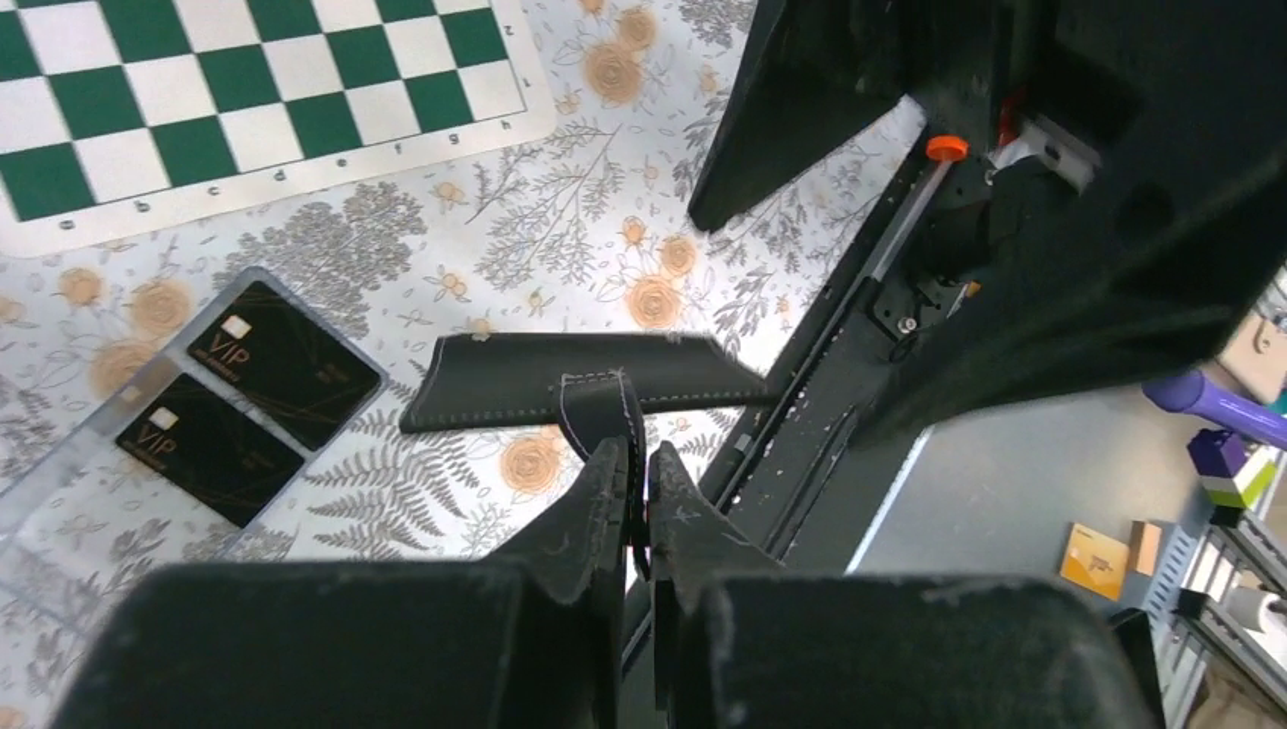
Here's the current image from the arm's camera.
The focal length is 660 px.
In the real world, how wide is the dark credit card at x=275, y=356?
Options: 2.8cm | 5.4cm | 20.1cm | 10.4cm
5.4cm
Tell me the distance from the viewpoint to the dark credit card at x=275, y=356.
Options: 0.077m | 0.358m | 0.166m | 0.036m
0.358m
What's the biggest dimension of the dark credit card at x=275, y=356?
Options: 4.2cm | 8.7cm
8.7cm
